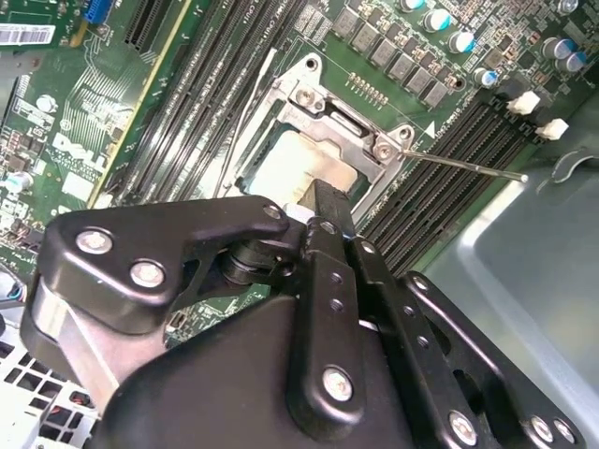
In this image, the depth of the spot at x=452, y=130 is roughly 0.181 meters.
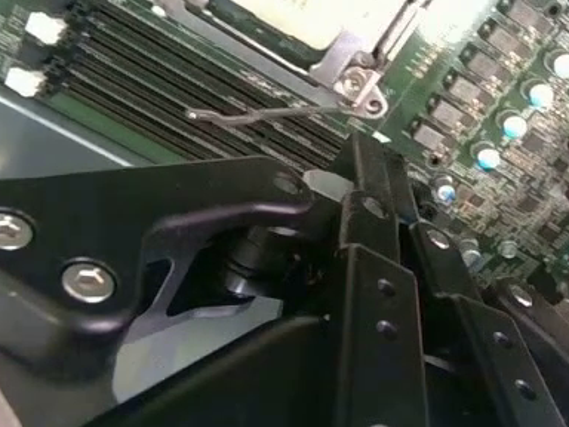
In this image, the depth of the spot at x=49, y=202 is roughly 0.081 meters.
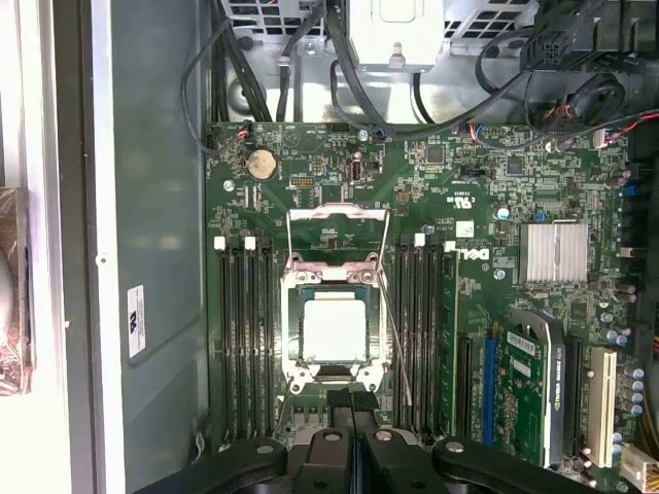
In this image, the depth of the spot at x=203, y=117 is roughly 0.287 meters.
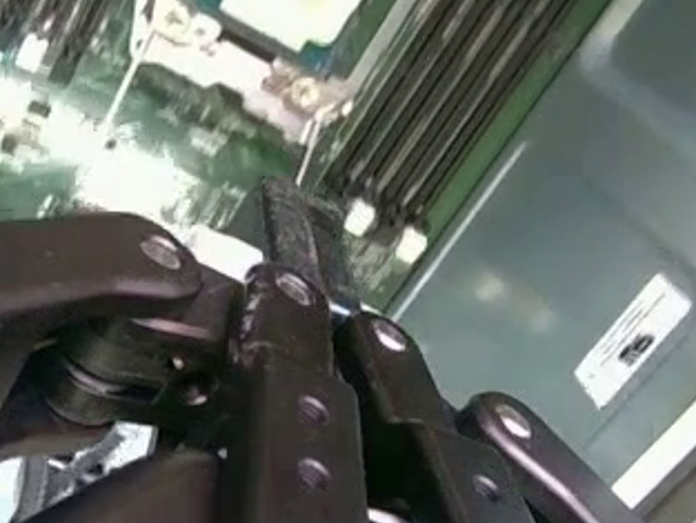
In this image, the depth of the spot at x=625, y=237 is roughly 0.233 meters.
